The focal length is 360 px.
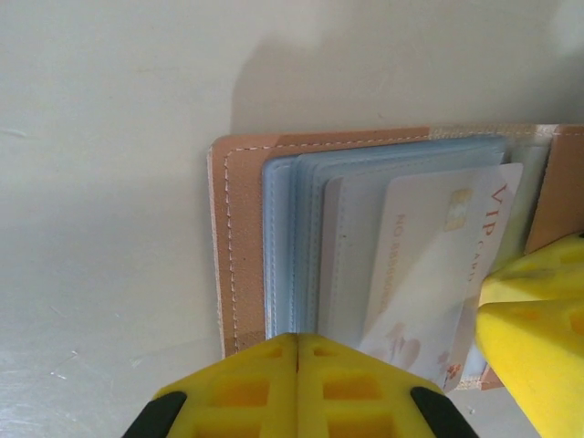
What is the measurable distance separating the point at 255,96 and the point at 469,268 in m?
0.08

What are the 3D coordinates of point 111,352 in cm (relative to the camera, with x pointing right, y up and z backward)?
(-4.7, -3.5, -9.2)

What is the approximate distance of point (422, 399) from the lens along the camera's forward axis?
0.197 ft

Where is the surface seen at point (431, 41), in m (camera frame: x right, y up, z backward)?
(0.035, 0.044, -0.089)

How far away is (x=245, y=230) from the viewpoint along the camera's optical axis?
8.6 cm

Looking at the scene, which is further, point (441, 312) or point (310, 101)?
point (441, 312)

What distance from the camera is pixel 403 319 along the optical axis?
0.11m

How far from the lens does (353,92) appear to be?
0.09 meters

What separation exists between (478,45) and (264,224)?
7.4cm

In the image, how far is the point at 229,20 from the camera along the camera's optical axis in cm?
7.2

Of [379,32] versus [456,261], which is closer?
[379,32]

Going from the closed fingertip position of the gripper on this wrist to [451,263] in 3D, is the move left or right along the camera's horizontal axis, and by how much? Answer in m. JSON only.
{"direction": "right", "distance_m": 0.046}

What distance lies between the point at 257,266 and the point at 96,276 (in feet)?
0.12

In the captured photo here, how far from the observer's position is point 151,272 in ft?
0.29

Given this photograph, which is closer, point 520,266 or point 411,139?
point 411,139

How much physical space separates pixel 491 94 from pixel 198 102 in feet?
0.27

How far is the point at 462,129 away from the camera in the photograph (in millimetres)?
100

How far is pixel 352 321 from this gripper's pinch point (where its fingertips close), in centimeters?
1.7

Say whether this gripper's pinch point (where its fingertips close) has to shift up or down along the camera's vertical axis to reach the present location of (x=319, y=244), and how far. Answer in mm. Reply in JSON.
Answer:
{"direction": "up", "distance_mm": 29}

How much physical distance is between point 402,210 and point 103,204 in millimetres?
70

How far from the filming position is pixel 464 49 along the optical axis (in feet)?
0.31

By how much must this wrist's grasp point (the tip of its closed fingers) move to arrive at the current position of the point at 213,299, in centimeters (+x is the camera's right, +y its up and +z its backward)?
(-2.3, 1.3, -0.3)

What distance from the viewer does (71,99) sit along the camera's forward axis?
0.224 feet

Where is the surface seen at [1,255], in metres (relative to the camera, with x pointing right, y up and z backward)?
(-0.061, -0.008, -0.074)

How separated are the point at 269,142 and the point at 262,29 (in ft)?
0.08
